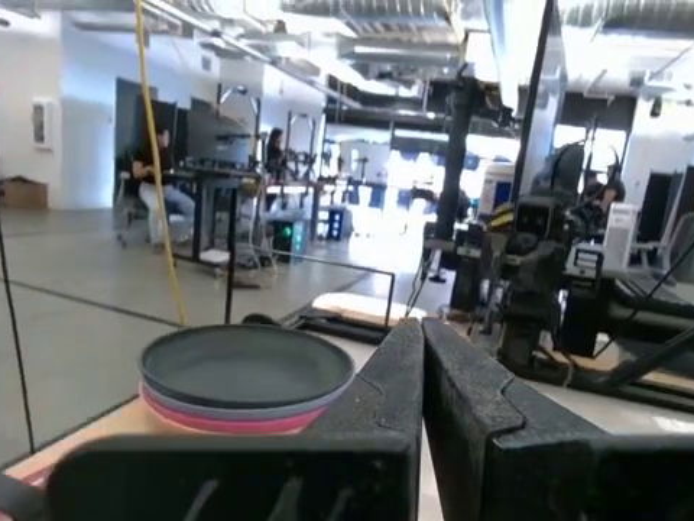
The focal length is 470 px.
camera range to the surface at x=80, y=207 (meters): 5.82
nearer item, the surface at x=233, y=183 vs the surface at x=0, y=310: surface at x=0, y=310
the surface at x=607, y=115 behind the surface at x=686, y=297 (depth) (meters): 3.57
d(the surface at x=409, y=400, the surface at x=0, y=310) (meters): 3.65
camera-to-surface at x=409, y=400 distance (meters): 0.07
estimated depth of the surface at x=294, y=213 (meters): 4.87
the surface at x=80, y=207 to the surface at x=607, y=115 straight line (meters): 6.09
